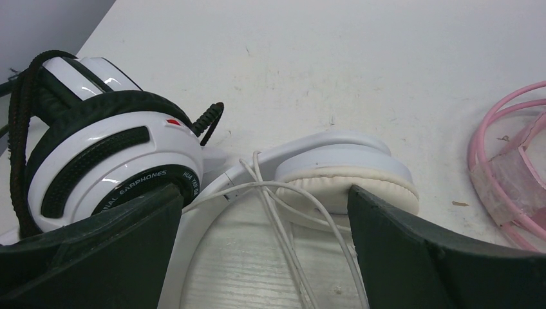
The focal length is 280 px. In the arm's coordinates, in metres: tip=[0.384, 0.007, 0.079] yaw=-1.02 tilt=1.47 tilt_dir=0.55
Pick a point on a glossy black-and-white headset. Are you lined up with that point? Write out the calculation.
Glossy black-and-white headset: at (118, 147)
Where the gripper would land, going straight down: (263, 233)
Error right in the image ~ -0.068 m
Error up in the image ~ 0.008 m
Image right, in the arm's axes = (cos(yaw), sin(yaw)) = (cos(-1.02), sin(-1.02)) = (0.523, -0.852)
Image up, in the arm's axes = (-sin(yaw), cos(yaw)) = (0.852, 0.523)
Move = error right * image right + error up * image up = -0.068 * (0.523, -0.852) + 0.008 * (0.852, 0.523) = (-0.029, 0.062) m
Target = tip + move = (0.384, 0.007) + (-0.029, 0.062) = (0.355, 0.069) m
Length of the move = sqrt((-0.029)**2 + 0.062**2) = 0.068 m
Lined up (within 0.02 m)? 0.068 >= 0.02, so no
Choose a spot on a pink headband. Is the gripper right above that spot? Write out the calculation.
Pink headband: at (508, 183)
Where the gripper would land, going straight down: (263, 233)
Error right in the image ~ 0.174 m
Error up in the image ~ 0.027 m
Image right, in the arm's axes = (cos(yaw), sin(yaw)) = (cos(-1.02), sin(-1.02)) = (0.523, -0.852)
Image up, in the arm's axes = (-sin(yaw), cos(yaw)) = (0.852, 0.523)
Move = error right * image right + error up * image up = 0.174 * (0.523, -0.852) + 0.027 * (0.852, 0.523) = (0.114, -0.134) m
Target = tip + move = (0.384, 0.007) + (0.114, -0.134) = (0.498, -0.127) m
Length of the move = sqrt(0.114**2 + (-0.134)**2) = 0.176 m
Lined up (within 0.02 m)? 0.176 >= 0.02, so no
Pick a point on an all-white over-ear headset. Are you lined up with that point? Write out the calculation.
All-white over-ear headset: at (334, 160)
Where the gripper would land, going straight down: (263, 233)
Error right in the image ~ 0.038 m
Error up in the image ~ 0.013 m
Image right, in the arm's axes = (cos(yaw), sin(yaw)) = (cos(-1.02), sin(-1.02)) = (0.523, -0.852)
Image up, in the arm's axes = (-sin(yaw), cos(yaw)) = (0.852, 0.523)
Move = error right * image right + error up * image up = 0.038 * (0.523, -0.852) + 0.013 * (0.852, 0.523) = (0.031, -0.026) m
Target = tip + move = (0.384, 0.007) + (0.031, -0.026) = (0.415, -0.019) m
Length of the move = sqrt(0.031**2 + (-0.026)**2) = 0.040 m
Lined up (within 0.02 m)? 0.040 >= 0.02, so no
